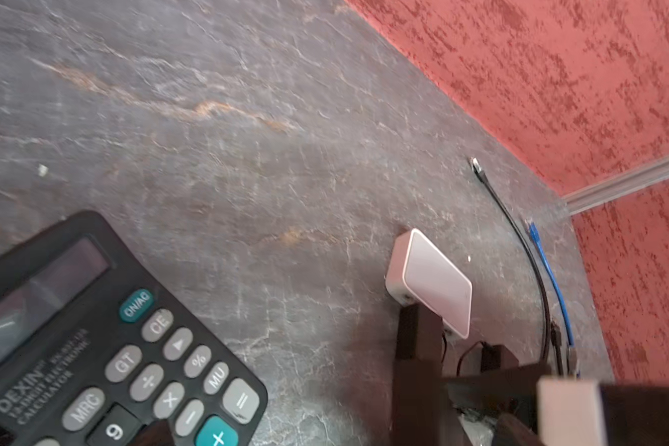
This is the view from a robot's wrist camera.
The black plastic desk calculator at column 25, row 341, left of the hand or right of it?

Left

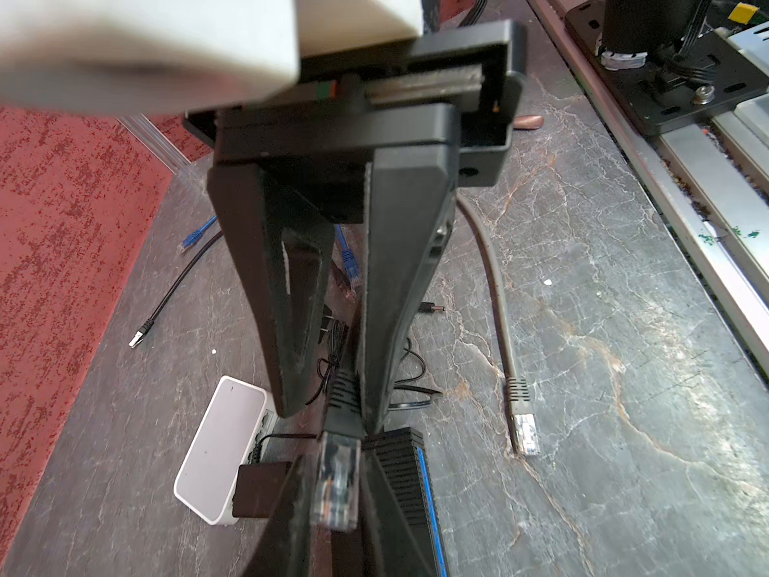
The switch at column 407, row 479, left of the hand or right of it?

Right

